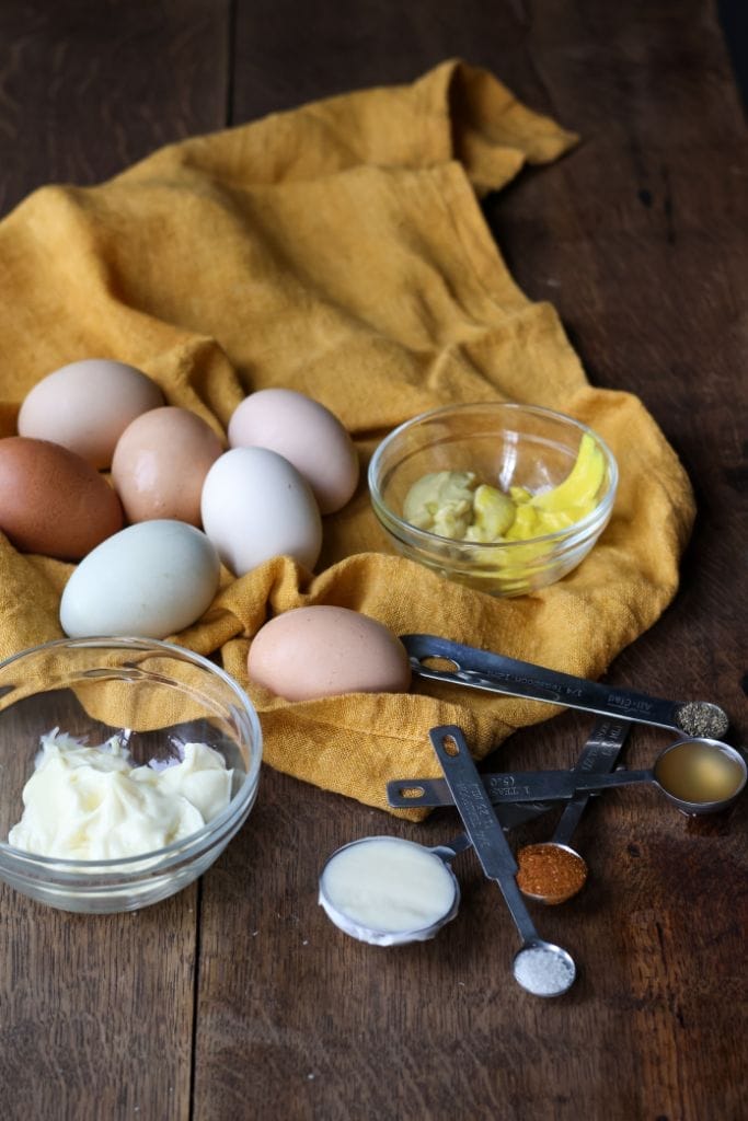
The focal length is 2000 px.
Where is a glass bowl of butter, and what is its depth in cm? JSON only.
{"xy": [495, 494], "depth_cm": 77.7}
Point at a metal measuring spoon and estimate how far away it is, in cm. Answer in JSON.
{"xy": [557, 686], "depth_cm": 68.9}
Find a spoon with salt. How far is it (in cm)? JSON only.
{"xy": [501, 866], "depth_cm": 62.2}
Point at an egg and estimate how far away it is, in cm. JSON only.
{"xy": [326, 655], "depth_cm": 67.7}
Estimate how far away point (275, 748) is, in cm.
67.3
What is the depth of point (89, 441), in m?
0.788
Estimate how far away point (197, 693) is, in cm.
67.0
